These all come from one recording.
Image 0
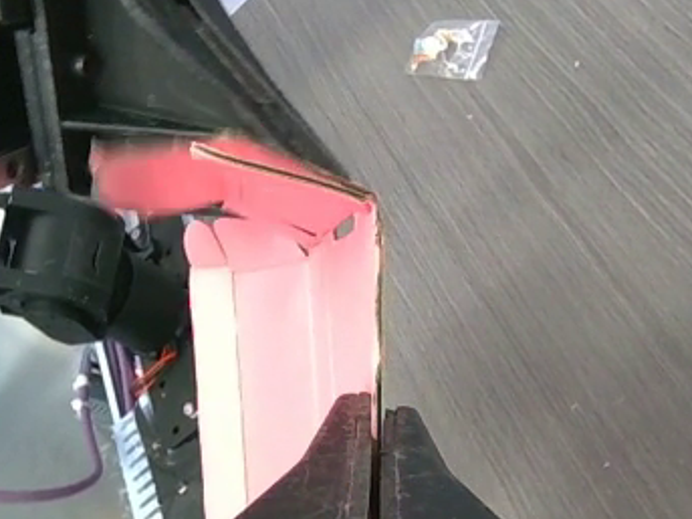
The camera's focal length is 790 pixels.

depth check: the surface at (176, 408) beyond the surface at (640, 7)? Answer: Yes.
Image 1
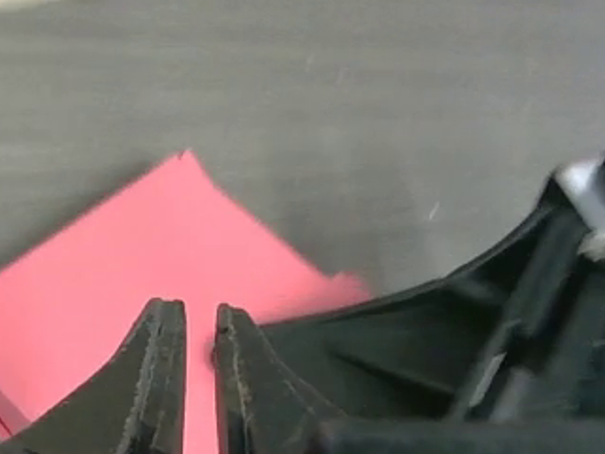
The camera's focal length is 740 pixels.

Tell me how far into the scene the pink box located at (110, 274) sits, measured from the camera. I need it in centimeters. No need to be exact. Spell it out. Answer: Twenty-six centimetres.
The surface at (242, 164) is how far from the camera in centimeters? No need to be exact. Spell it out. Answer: Thirty-five centimetres.
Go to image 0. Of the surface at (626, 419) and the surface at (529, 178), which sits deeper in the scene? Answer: The surface at (529, 178).
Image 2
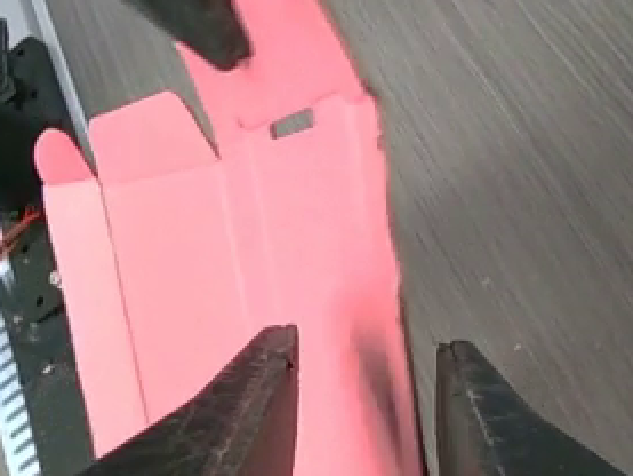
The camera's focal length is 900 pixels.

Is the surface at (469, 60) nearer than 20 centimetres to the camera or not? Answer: No.
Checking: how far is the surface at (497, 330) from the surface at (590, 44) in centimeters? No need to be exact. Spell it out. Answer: Fourteen centimetres.
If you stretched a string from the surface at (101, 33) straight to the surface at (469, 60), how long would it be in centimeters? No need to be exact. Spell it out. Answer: Twenty-seven centimetres.
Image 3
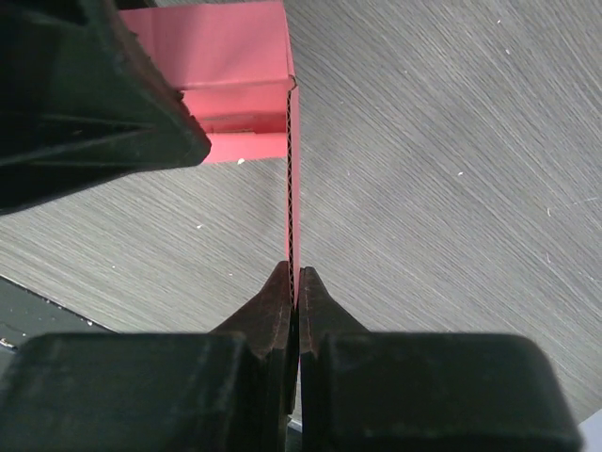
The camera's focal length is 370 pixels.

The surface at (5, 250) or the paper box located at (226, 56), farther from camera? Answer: The surface at (5, 250).
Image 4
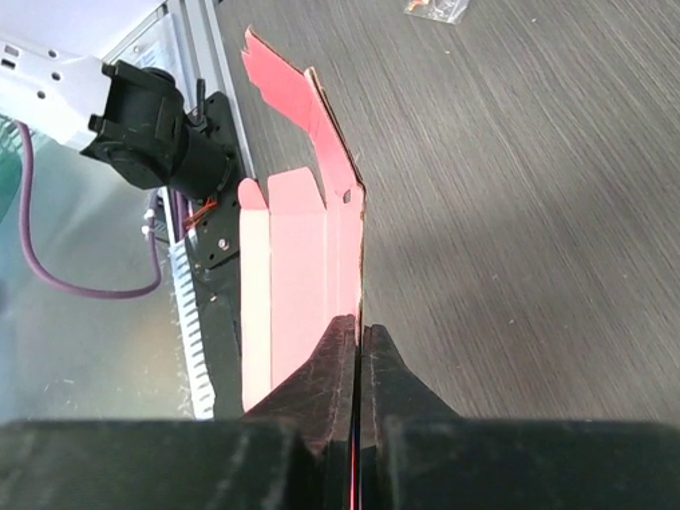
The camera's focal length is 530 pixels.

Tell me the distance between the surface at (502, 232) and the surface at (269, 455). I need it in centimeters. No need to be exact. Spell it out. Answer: Thirty-six centimetres.
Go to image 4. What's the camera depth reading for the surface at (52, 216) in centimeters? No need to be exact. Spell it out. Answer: Seventy-three centimetres.
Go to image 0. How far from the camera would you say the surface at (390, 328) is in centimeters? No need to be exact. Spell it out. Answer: Forty-eight centimetres.
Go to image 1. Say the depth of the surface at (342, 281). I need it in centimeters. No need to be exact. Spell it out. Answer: Thirty centimetres.
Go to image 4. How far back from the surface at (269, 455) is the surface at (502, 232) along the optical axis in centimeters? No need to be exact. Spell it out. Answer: Thirty-four centimetres.
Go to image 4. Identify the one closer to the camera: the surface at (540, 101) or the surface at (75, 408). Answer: The surface at (540, 101).
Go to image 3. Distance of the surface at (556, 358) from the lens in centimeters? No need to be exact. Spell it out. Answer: Forty centimetres.
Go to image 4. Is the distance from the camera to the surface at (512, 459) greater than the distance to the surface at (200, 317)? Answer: No.
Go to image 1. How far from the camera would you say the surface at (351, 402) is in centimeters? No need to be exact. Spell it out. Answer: Twenty-three centimetres.
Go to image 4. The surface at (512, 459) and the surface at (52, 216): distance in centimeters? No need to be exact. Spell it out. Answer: Eighty-one centimetres.
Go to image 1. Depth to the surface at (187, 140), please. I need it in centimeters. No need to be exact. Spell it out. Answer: Thirty-four centimetres.
